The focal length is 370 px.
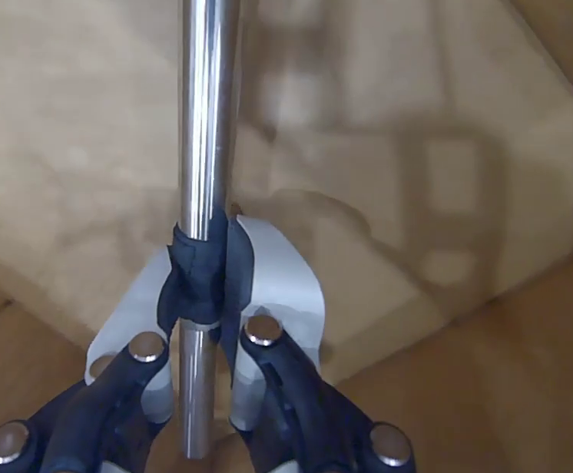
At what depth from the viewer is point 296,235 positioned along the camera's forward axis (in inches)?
5.85

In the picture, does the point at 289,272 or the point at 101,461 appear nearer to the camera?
the point at 101,461

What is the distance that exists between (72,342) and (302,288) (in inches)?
5.88

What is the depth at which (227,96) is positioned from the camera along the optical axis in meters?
0.091

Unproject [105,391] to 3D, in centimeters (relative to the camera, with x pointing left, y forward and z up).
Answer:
(3.6, 7.1, -3.2)

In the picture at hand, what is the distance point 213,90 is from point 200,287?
59mm

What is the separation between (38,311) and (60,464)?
0.476 feet

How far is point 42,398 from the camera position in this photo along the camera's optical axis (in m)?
0.160

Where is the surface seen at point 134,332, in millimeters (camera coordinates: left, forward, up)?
(37, 87, -24)

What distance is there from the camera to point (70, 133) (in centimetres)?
12.7

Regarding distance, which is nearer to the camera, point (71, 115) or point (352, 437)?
point (352, 437)

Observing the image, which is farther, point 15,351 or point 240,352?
point 15,351

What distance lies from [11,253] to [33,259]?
0.011 metres

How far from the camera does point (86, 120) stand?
126 millimetres

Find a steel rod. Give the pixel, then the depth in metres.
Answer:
(208, 54), 0.084 metres

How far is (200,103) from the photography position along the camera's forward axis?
8.9 cm

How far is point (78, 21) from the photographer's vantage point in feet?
0.355

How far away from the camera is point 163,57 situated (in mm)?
116
